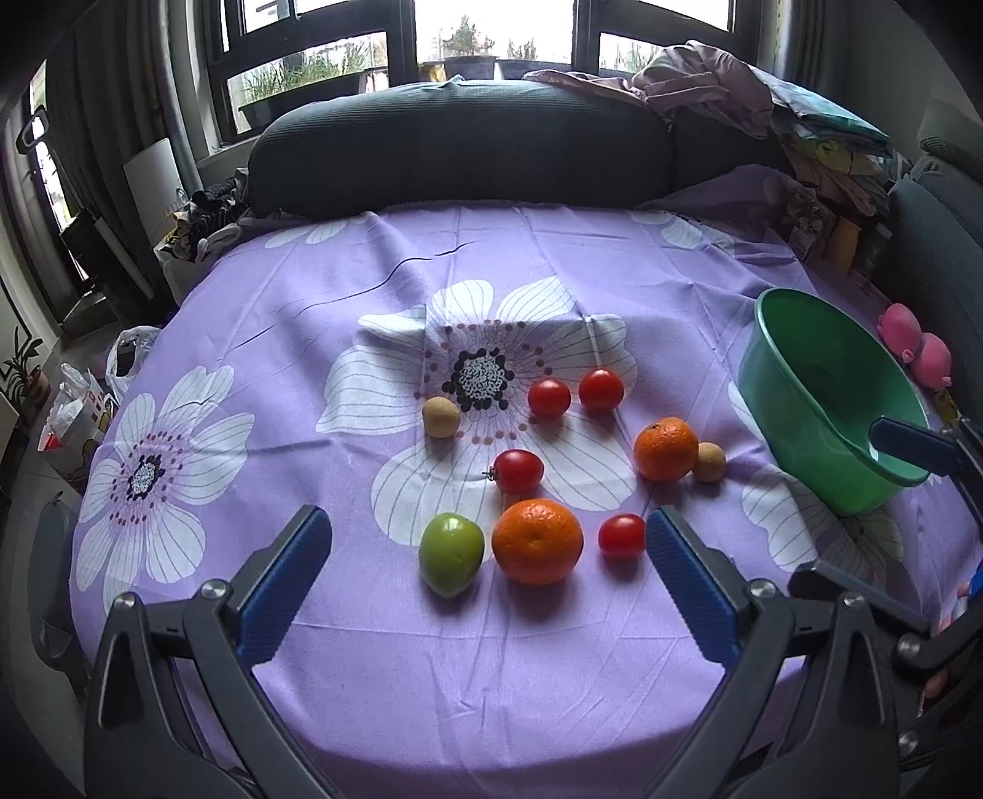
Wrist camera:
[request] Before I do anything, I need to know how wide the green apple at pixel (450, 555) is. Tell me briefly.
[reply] Roughly 0.033 m.
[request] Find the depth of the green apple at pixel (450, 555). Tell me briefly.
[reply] Looks like 0.174 m.
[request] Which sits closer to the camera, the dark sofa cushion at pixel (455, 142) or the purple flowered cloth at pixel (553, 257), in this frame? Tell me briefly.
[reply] The purple flowered cloth is the nearer one.
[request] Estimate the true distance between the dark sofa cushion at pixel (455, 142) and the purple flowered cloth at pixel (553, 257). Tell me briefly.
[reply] 0.292 m
